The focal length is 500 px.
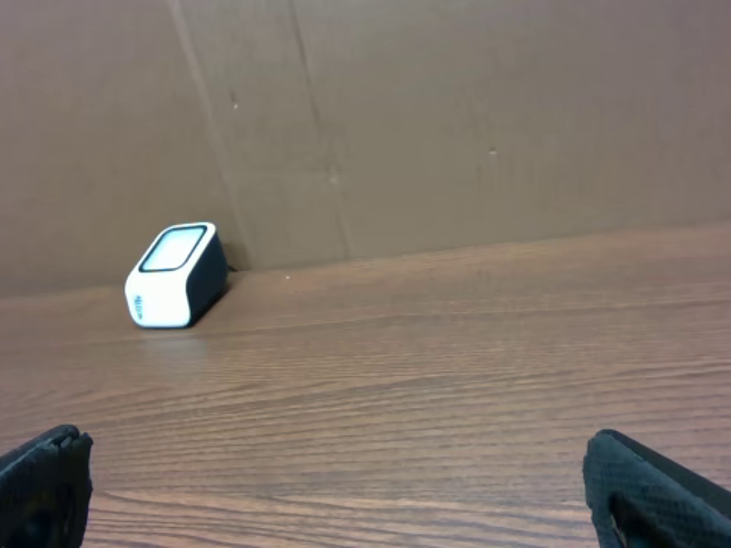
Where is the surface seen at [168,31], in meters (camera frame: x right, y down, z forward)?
(-0.234, -0.289, 0.575)

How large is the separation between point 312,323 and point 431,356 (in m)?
0.149

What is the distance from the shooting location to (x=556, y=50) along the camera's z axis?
0.511 m

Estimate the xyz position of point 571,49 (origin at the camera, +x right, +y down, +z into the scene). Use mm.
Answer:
(211, -230, 508)

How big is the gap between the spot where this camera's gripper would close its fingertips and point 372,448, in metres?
0.273

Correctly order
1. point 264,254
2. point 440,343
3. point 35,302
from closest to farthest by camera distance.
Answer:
point 440,343 < point 264,254 < point 35,302

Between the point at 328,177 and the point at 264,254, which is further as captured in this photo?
the point at 264,254

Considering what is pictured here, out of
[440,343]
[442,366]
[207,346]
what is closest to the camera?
[442,366]

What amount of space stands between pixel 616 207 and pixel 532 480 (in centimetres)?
38.5

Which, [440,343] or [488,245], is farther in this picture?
[488,245]

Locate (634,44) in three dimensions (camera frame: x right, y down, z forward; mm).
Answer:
(268, -228, 496)

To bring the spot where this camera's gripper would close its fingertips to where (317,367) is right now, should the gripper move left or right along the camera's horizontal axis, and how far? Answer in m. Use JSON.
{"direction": "left", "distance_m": 0.041}

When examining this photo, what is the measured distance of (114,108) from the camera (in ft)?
2.085

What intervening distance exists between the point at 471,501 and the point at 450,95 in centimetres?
42.1

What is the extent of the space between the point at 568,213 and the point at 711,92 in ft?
0.584

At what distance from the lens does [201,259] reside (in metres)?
0.585

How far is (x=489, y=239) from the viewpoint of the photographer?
2.031 ft

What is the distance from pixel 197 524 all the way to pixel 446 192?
0.439m

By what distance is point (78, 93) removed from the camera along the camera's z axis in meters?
0.635

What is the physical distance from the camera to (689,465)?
0.962 ft

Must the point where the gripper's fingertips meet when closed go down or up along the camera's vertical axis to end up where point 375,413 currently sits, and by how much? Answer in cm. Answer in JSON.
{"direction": "down", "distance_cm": 7.4}

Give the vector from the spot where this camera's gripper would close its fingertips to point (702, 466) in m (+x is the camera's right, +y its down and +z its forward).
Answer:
(0.199, 0.077, 0.196)

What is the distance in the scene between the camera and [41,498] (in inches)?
3.09

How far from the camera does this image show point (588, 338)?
41.8cm

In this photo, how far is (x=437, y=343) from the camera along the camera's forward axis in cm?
45.2

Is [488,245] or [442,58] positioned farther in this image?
[488,245]

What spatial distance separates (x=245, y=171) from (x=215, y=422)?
0.347 metres
